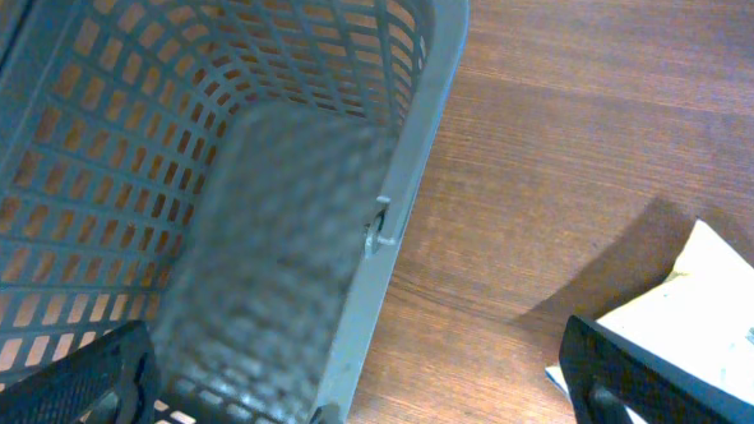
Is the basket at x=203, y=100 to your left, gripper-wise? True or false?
True.

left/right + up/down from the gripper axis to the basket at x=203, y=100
Left by 17.1 cm and down by 3.5 cm.

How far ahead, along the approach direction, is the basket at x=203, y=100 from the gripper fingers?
38.4 cm.

